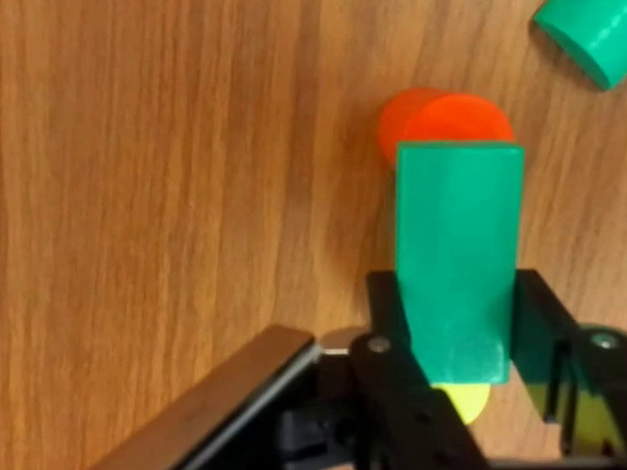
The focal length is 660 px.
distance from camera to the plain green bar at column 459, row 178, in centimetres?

15.7

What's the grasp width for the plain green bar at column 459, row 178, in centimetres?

2.9

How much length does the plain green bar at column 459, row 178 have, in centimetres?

6.0

